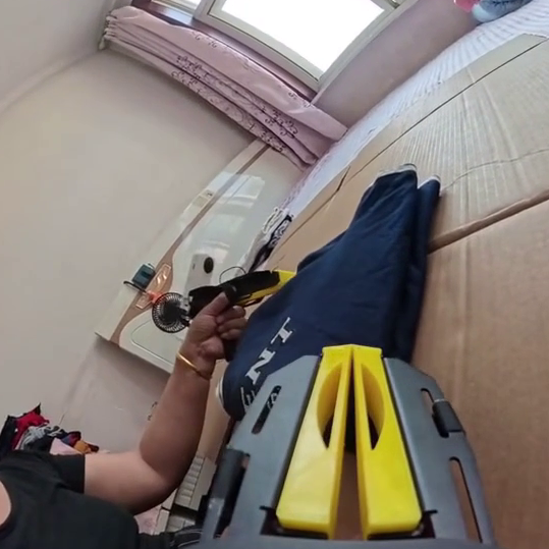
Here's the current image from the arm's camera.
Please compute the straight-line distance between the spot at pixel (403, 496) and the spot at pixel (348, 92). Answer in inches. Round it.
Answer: 113 in
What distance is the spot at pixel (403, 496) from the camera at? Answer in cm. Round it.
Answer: 5 cm
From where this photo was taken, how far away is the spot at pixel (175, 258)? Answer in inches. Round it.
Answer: 80 in
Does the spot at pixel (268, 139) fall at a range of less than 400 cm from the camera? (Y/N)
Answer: Y
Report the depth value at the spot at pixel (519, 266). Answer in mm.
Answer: 156 mm
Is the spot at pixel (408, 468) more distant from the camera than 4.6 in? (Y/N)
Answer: N
